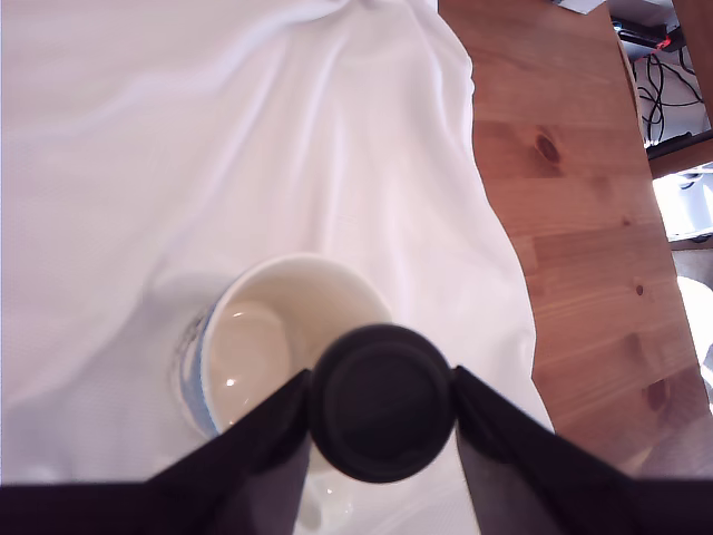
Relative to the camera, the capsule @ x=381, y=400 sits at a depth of 107 mm.
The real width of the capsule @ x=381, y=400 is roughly 31 mm.
